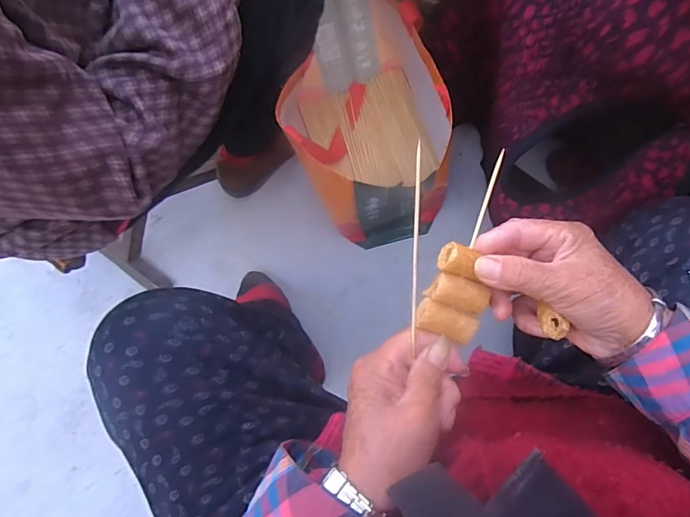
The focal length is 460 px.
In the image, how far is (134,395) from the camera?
38.0 cm

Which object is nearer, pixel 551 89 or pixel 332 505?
pixel 332 505

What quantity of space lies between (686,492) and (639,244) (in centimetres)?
23.3

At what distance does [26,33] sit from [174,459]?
1.051 ft

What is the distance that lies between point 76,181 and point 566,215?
525 mm

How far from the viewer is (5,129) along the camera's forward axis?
0.346m

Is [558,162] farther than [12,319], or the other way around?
[12,319]

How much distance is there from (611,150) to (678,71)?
354 millimetres

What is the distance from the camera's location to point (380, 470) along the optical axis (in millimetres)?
261

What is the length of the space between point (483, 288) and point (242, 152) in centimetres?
63.0

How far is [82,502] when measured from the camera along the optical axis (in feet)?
2.874

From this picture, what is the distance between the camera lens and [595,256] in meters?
0.274

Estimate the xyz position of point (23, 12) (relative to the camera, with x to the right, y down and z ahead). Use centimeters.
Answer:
(-21.3, -16.7, 35.6)

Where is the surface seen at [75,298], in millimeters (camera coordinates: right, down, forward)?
(-467, 73, 917)

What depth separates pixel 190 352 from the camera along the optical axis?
0.395m

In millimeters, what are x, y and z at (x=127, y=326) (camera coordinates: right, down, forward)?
(-163, 54, 393)

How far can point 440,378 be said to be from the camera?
0.969 ft

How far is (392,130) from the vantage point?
0.794m

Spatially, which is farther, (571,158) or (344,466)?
(571,158)

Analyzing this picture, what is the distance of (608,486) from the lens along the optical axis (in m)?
0.228

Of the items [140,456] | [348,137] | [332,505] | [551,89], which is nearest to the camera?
[332,505]

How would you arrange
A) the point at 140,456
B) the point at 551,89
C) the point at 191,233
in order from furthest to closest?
the point at 191,233
the point at 551,89
the point at 140,456

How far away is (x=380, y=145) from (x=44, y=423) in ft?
2.523
